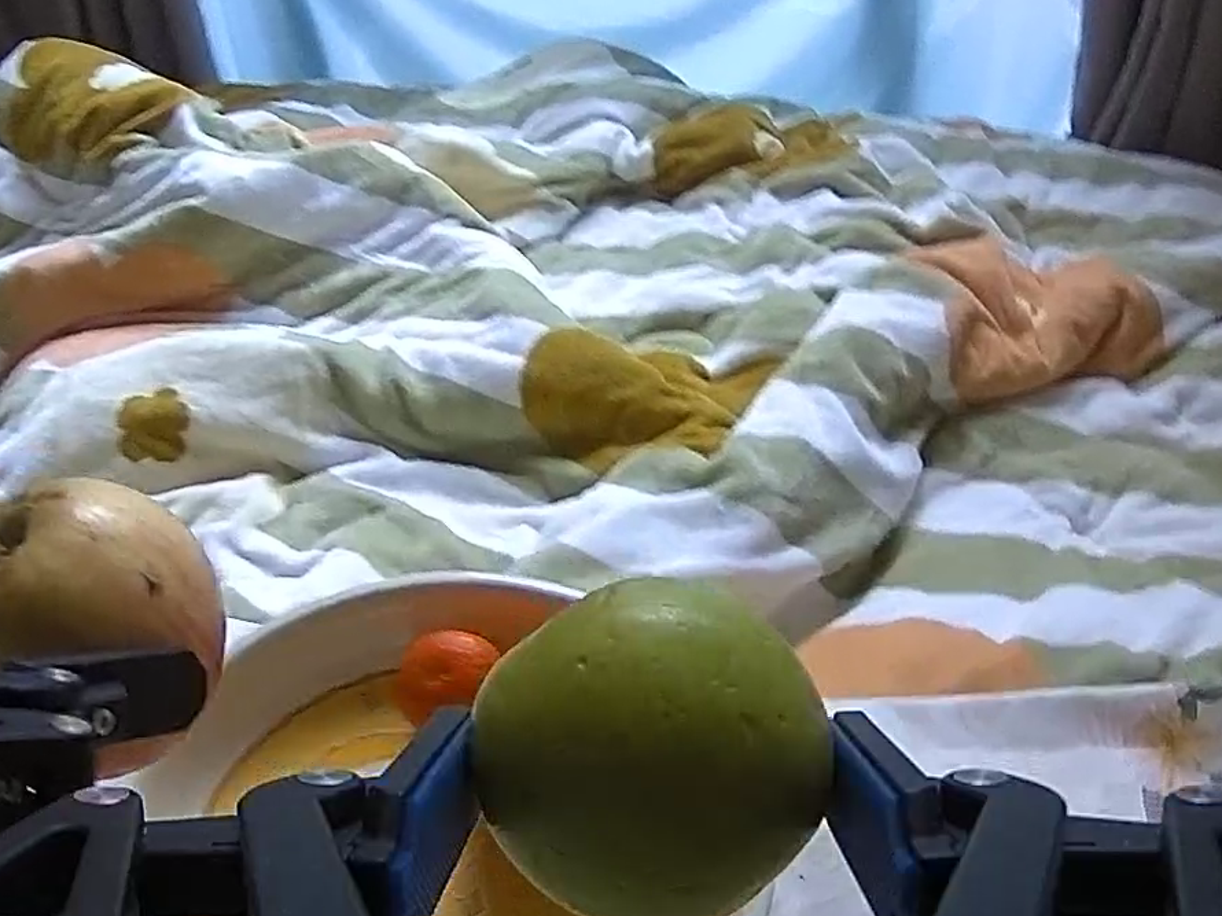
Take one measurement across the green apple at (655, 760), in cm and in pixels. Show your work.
Physical span ≈ 4.4 cm
Opposite edges: (551, 618), (755, 896)
Span in the image = sqrt((755 - 551)^2 + (896 - 618)^2) = 345 px
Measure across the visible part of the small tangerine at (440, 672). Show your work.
Physical span ≈ 3.3 cm
Opposite edges: (412, 722), (465, 630)
Span in the image = sqrt((465 - 412)^2 + (722 - 630)^2) = 106 px
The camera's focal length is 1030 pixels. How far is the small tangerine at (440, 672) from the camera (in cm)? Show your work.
Distance = focal length * physical span / span in the image = 1030 * 3.3 / 106 = 32.1 cm
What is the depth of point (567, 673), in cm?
12.0
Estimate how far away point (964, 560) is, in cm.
62.8
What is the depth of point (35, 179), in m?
0.95
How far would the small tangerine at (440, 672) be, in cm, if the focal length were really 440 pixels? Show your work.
Distance = focal length * physical span / span in the image = 440 * 3.3 / 106 = 13.7 cm
